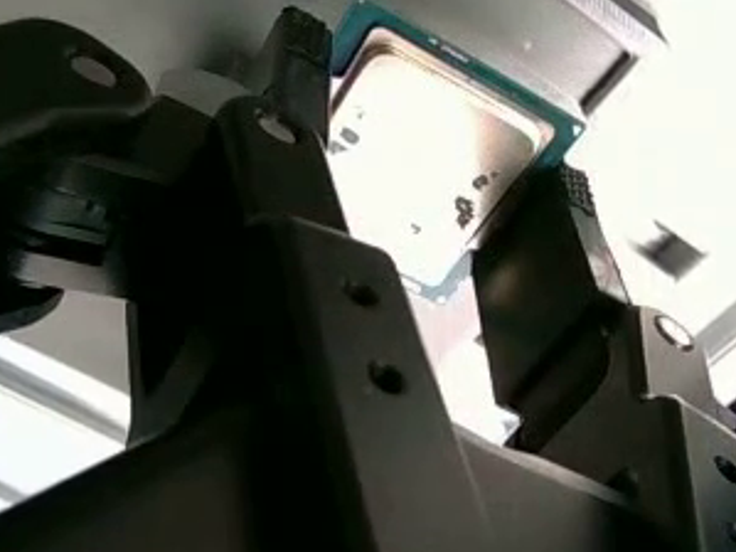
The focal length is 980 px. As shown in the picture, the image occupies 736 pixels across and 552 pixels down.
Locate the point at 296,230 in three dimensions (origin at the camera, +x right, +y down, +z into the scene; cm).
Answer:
(-0.7, -0.4, 9.6)

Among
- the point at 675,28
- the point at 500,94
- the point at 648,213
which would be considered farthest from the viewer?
the point at 648,213

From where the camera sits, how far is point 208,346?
0.102 m

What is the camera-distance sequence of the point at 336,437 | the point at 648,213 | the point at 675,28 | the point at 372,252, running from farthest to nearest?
the point at 648,213 > the point at 675,28 > the point at 372,252 > the point at 336,437

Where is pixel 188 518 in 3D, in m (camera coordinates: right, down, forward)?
(-0.013, 0.018, 0.072)

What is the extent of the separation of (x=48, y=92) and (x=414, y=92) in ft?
0.191

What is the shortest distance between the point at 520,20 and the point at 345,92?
0.126ft

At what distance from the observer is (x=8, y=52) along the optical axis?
0.105 m

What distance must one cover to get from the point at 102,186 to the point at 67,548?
5.1 centimetres

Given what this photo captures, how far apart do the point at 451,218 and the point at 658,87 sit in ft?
0.190

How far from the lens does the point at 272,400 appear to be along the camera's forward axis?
0.279 feet

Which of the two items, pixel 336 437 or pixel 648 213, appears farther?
pixel 648 213

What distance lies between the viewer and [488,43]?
0.166m

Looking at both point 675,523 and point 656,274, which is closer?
point 675,523

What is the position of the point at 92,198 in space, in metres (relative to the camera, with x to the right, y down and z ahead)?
(-0.030, -0.008, 0.107)

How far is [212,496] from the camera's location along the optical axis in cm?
7.4

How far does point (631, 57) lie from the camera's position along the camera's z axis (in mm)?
167

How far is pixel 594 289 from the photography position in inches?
5.22

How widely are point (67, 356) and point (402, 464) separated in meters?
0.163

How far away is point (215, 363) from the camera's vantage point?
0.323ft

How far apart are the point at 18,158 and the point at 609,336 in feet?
0.253

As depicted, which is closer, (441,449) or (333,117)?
(441,449)

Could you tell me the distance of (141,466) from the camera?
0.244ft
